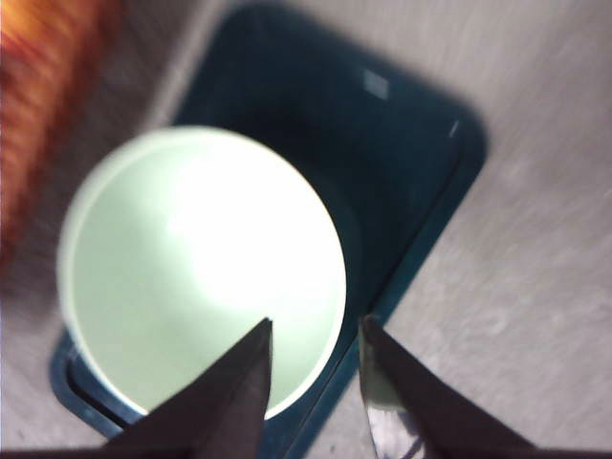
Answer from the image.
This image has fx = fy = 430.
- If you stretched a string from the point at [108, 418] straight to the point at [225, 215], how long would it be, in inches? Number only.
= 5.9
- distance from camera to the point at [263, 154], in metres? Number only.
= 0.189
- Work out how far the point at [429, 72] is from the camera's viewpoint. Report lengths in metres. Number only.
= 0.232
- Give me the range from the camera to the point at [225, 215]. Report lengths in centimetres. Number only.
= 23.2
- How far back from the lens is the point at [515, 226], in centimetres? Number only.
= 23.0
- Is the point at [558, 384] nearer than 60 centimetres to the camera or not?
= Yes.
